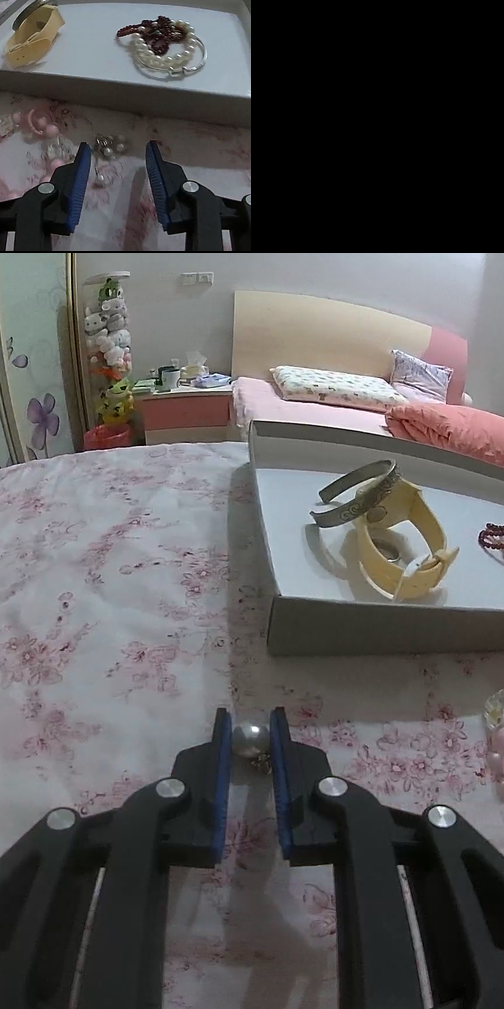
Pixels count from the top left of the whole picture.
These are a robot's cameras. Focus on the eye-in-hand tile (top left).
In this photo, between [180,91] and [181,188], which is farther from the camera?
[180,91]

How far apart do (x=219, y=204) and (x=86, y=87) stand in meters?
0.108

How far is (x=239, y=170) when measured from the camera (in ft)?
0.404

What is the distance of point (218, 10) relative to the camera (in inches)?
8.94

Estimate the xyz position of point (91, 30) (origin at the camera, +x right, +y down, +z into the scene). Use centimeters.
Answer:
(-4.0, -10.9, 22.3)

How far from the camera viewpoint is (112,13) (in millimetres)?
241

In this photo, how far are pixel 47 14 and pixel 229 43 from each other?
20.5 cm

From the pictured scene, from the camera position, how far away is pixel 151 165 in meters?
0.105

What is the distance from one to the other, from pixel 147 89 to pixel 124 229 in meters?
0.085

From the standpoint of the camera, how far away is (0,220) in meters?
0.065

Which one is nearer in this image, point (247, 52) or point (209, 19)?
point (247, 52)

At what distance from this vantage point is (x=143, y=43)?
18.2cm

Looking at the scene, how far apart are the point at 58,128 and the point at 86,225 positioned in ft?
0.243

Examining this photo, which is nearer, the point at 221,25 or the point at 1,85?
the point at 1,85

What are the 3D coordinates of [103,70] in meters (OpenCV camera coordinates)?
(-0.020, -0.049, 0.183)

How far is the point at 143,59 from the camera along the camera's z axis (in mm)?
177

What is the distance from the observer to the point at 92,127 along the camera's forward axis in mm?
153
